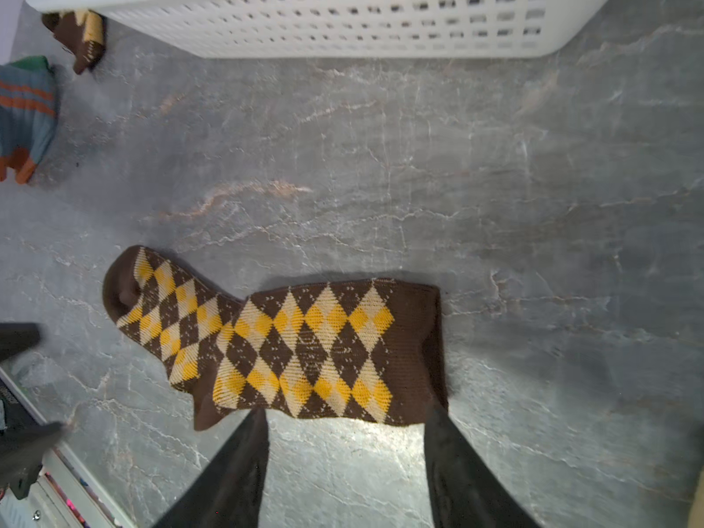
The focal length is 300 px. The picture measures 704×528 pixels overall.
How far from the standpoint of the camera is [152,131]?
280 millimetres

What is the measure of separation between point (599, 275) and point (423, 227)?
0.279 ft

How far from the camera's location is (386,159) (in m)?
0.19

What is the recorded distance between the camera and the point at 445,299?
0.17 metres

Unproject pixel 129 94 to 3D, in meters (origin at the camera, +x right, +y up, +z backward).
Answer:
(-0.233, 0.165, -0.298)

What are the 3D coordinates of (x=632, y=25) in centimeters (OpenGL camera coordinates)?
(13.4, 10.7, -14.3)

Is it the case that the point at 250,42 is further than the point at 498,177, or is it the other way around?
the point at 250,42

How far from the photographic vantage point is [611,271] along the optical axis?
0.14 m

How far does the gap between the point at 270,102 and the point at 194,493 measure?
0.755 feet

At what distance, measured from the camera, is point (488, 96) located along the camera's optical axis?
16.6 centimetres

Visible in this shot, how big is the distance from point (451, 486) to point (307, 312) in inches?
4.79

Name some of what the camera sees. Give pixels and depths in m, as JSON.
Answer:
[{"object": "dark-brown argyle sock", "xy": [298, 348], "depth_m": 0.187}]

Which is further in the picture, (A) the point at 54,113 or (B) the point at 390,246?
(A) the point at 54,113

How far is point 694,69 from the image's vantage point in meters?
0.13

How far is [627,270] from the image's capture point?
13.9 cm

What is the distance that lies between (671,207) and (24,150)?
605 mm

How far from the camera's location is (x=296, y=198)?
0.691ft

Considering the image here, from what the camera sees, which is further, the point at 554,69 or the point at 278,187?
the point at 278,187
